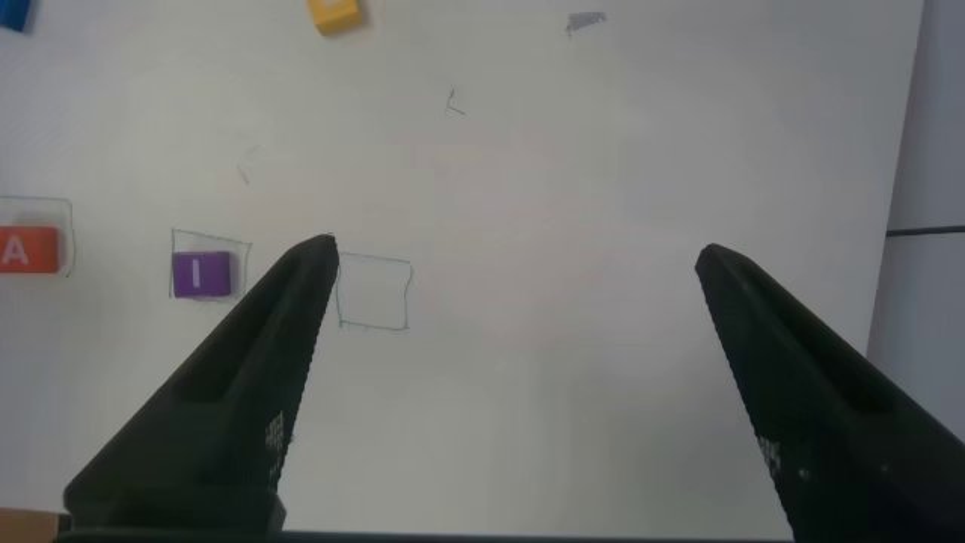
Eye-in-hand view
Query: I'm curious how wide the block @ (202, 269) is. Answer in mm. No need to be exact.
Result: 34 mm.
